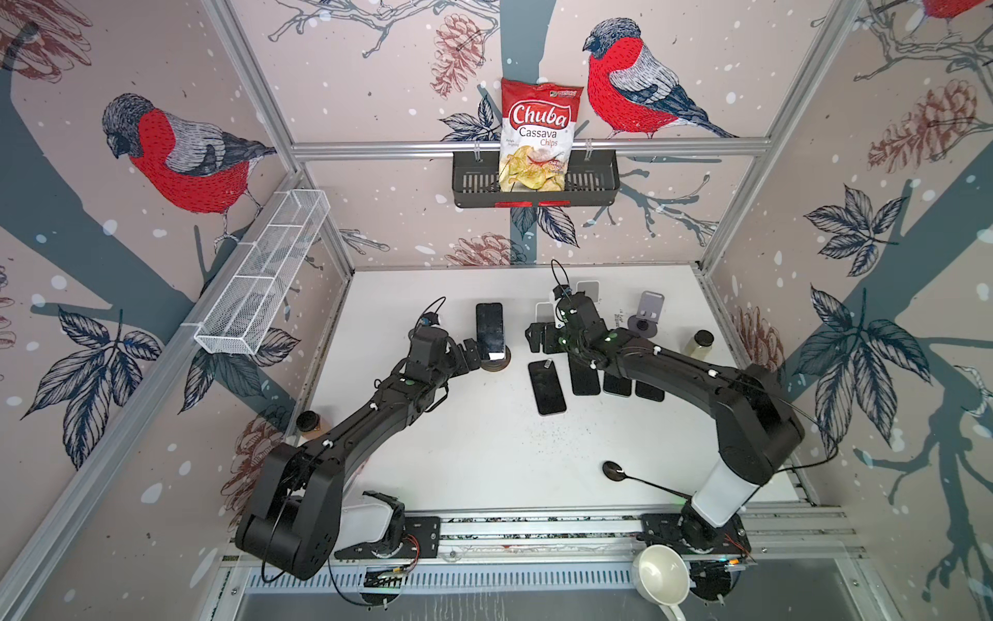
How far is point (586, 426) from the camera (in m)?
0.90
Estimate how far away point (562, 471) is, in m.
0.83
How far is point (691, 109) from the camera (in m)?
0.91
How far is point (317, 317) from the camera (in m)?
1.16
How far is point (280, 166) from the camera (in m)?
0.95
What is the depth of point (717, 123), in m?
0.93
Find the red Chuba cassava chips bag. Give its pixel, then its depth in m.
(537, 120), 0.845 m
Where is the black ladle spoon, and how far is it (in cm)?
(613, 471), 81.0 cm
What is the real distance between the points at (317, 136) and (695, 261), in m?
1.20
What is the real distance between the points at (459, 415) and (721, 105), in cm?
98.1
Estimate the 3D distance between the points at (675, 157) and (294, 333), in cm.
110.7
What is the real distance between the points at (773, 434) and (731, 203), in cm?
81.4
